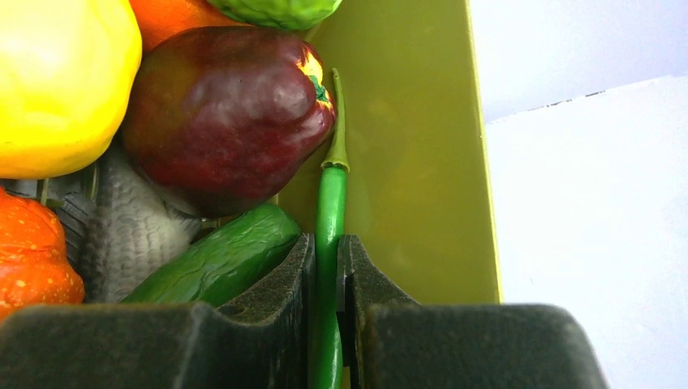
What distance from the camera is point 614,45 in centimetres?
38.3

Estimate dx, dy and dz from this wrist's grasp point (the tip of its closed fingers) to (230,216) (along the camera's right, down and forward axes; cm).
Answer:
(-4.5, -1.0, 0.7)

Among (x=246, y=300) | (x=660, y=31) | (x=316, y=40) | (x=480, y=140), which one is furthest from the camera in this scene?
(x=660, y=31)

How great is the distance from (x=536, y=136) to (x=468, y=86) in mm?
493

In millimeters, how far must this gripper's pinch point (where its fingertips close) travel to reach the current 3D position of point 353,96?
63

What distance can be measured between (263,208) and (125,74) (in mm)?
70

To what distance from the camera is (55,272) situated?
0.103 meters

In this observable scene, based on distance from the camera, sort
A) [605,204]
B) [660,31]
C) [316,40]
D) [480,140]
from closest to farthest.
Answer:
1. [480,140]
2. [316,40]
3. [660,31]
4. [605,204]

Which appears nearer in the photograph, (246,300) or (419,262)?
(246,300)

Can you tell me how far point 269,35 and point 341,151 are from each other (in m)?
0.052

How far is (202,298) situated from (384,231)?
2.82 inches

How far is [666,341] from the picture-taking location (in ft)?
1.401

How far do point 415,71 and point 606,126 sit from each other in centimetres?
48.8

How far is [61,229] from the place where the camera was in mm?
111

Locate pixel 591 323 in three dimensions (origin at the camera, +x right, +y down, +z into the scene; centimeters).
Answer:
(33.5, 17.3, 47.5)

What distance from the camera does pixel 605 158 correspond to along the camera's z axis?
483 mm

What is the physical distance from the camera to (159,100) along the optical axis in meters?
0.115

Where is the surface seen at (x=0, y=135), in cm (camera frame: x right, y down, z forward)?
(-8.8, -1.6, 8.9)

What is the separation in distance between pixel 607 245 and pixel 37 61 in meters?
0.588

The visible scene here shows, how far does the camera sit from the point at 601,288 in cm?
47.2

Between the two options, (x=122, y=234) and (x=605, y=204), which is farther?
(x=605, y=204)

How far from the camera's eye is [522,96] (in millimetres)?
505

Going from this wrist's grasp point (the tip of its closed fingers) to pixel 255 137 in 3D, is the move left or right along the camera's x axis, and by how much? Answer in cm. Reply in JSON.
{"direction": "left", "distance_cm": 2.5}

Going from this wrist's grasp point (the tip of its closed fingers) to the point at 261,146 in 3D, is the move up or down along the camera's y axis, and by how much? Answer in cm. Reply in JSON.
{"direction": "up", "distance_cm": 3.6}

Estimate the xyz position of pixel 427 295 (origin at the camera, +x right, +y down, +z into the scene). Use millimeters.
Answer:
(29, 35, 126)

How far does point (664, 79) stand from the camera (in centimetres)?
45.2

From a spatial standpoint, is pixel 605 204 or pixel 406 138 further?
pixel 605 204
